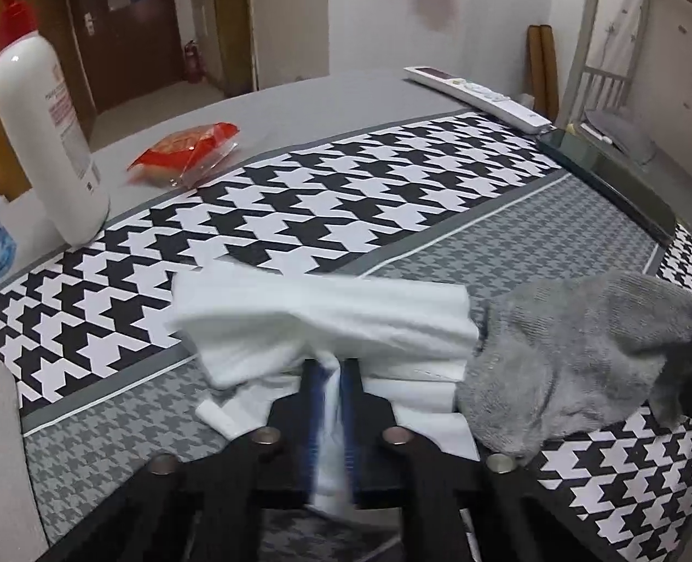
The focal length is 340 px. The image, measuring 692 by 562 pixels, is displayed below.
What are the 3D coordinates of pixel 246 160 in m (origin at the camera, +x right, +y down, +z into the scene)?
(-0.073, -0.090, 0.231)

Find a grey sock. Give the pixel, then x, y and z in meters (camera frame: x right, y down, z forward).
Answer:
(584, 357), at (0.101, 0.032, 0.114)

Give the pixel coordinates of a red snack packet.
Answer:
(186, 151)

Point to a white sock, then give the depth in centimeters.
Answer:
[327, 318], 11.4 centimeters

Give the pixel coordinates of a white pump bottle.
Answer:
(47,138)

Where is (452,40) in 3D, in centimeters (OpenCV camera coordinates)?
(50.5, -110.4, 120.5)

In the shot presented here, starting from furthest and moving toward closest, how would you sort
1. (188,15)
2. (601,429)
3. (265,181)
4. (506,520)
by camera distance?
(188,15) → (265,181) → (601,429) → (506,520)

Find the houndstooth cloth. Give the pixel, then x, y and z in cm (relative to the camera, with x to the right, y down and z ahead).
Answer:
(327, 209), at (-1.1, -4.2, 19.4)

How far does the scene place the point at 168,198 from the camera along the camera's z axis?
203 mm

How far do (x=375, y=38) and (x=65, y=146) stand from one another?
4.203 ft

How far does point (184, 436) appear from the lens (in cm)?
10.9

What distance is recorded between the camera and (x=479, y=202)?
0.204m

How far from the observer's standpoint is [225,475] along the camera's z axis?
60 mm

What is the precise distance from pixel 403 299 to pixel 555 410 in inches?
3.08

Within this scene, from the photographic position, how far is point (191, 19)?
2327mm

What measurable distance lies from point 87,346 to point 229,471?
0.125 metres

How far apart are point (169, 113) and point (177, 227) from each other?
2698 millimetres

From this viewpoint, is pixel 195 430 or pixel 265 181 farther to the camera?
pixel 265 181

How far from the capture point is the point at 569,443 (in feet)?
0.352

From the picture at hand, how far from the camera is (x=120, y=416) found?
111 millimetres

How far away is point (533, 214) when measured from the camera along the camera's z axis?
0.661 ft
